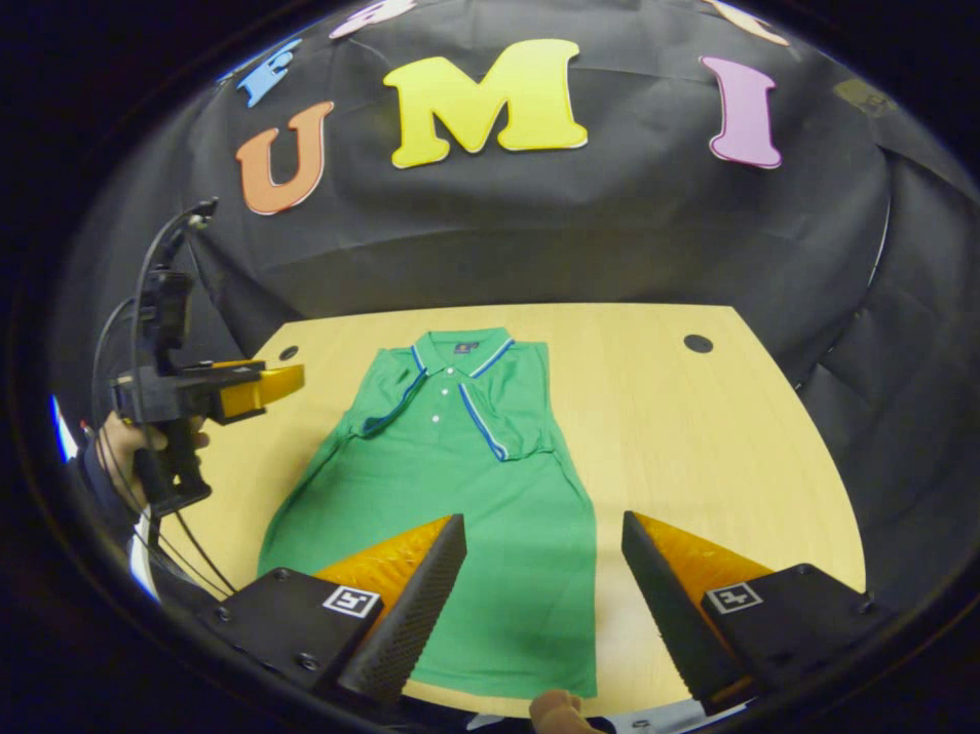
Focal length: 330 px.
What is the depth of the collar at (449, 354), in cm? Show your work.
Physical span ~ 15.8 cm
Opposite edges: (414, 356), (505, 351)
Apparent span = sqrt((505 - 414)**2 + (356 - 351)**2) = 91 px
Depth = focal length * physical span / apparent span = 330 * 15.8 / 91 = 57.3 cm
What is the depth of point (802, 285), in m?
0.564
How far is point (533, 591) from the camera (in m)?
0.243
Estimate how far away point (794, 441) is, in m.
0.350
